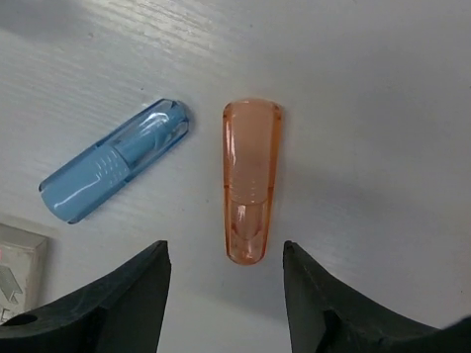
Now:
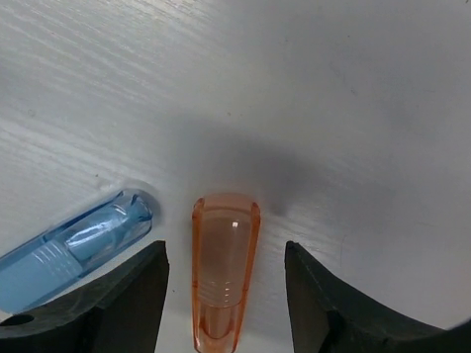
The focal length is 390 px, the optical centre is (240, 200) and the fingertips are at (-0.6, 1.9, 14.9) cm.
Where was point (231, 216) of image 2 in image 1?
[255, 117]
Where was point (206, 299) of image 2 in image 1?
[236, 198]
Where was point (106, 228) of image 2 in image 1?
[151, 132]
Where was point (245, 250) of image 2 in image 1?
[268, 150]
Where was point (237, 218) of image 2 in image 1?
[261, 119]
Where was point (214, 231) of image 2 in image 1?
[241, 132]
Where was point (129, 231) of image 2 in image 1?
[169, 135]
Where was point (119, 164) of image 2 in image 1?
[160, 76]
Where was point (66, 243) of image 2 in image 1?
[117, 147]
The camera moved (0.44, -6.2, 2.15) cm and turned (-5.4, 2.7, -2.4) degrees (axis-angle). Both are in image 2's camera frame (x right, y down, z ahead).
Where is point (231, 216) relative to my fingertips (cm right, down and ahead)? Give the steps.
In image 1: (255, 117)
Lens distortion: small
With the camera's turn undone = (255, 117) rotated by (5.4, -2.7, 2.4) degrees = (241, 78)
Shift in y = 78 - 216 = -138 px
Pixels from centre = 78 - 200 = -122 px
Depth = (focal length * move down - pixels from centre * move ahead) / shift = (390 * (-6.2) - (-122) * 2.15) / (-138) = (-2418 - (-262.3)) / (-138) = -2155.7 / (-138) = 15.6 cm
Right of the camera = (x - centre x) * depth / focal length = (231 - 240) * 15.6 / 390 = -0.4 cm
Down from the camera = (y - centre y) * depth / focal length = (216 - 200) * 15.6 / 390 = 0.6 cm
Offset = (right, down, depth) - fingertips = (-0.4, 0.6, 15.6) - (-0.6, 1.9, 14.9) = (0.2, -1.3, 0.7) cm
Between the fingers? maybe
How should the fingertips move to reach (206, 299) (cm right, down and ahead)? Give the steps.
In image 1: (236, 198)
Lens distortion: small
With the camera's turn undone = (236, 198) rotated by (5.4, -2.7, 2.4) degrees = (218, 161)
Shift in y = 161 - 299 = -138 px
Pixels from centre = 161 - 200 = -39 px
Depth = (focal length * move down - pixels from centre * move ahead) / shift = (390 * (-6.2) - (-39) * 2.15) / (-138) = (-2418 - (-83.85)) / (-138) = -2334.15 / (-138) = 16.9 cm
Right of the camera = (x - centre x) * depth / focal length = (206 - 240) * 16.9 / 390 = -1.5 cm
Down from the camera = (y - centre y) * depth / focal length = (299 - 200) * 16.9 / 390 = 4.3 cm
Offset = (right, down, depth) - fingertips = (-1.5, 4.3, 16.9) - (-0.6, 1.9, 14.9) = (-0.9, 2.4, 2.0) cm
Between the fingers? no
